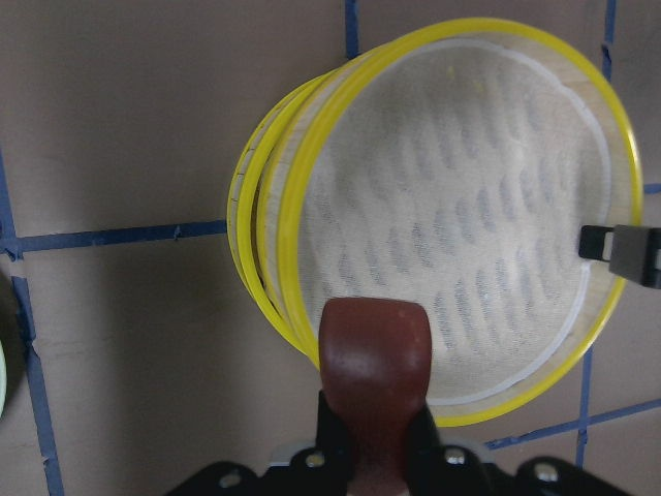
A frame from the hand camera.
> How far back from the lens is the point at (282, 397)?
Estimated at 39.5 centimetres.
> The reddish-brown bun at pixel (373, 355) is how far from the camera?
It's 13.4 centimetres away.
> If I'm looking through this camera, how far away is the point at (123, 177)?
32.8 centimetres, roughly.
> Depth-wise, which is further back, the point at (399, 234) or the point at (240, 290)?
I think the point at (240, 290).
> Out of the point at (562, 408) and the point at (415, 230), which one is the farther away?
The point at (562, 408) is the more distant one.
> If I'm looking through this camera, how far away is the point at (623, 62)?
43.2 centimetres.
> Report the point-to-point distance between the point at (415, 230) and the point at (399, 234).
Straight line: 1.0 centimetres.
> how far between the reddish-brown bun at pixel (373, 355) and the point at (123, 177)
It's about 26.0 centimetres.
